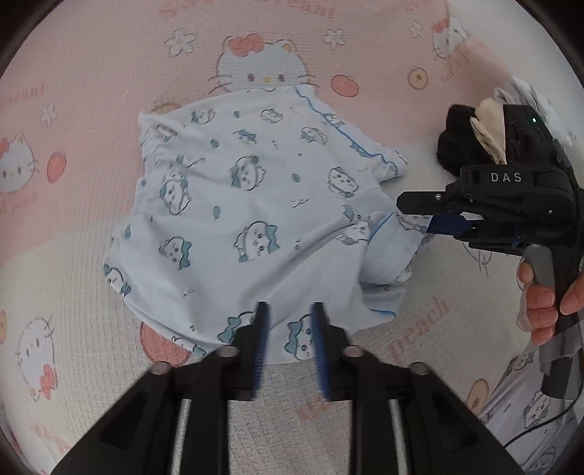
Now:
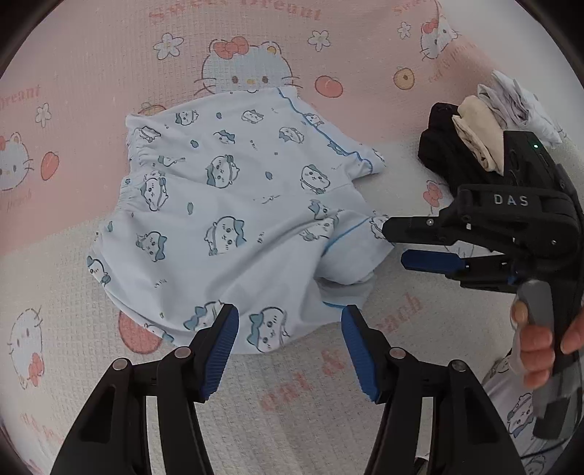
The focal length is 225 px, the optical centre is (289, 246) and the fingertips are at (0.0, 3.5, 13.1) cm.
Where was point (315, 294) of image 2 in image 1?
[359, 298]
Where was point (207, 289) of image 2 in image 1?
[240, 298]
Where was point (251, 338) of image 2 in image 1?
[289, 347]
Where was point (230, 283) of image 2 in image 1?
[267, 292]
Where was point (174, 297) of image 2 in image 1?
[204, 308]
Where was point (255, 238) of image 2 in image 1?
[291, 245]
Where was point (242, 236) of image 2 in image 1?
[275, 242]
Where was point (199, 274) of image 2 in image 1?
[230, 283]
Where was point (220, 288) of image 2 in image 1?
[255, 296]
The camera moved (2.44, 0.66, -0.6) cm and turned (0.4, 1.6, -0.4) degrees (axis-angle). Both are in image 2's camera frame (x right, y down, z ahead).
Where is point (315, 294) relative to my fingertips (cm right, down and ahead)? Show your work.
In image 1: (359, 298)
Lens distortion: too large to triangulate
Depth by eye ≈ 16.2 cm
Right of the camera = (x − centre x) × depth / focal length = (315 − 289) × 16.2 / 225 = 1.9 cm
Down from the camera = (y − centre y) × depth / focal length = (294 − 246) × 16.2 / 225 = 3.5 cm
From the fingertips = (right, down, depth) − fingertips = (1.9, 3.5, 16.2) − (0.0, 3.5, 13.1) = (1.9, 0.0, 3.1) cm
Would closing now pinch that exact spot? no
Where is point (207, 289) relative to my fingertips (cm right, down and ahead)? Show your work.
In image 1: (240, 298)
Lens distortion: too large to triangulate
Depth by eye ≈ 17.4 cm
Right of the camera ≈ -6.8 cm
Down from the camera ≈ 3.5 cm
From the fingertips = (right, down, depth) − fingertips = (-6.8, 3.5, 17.4) − (0.0, 3.5, 13.1) = (-6.8, 0.0, 4.3) cm
Would closing now pinch that exact spot? no
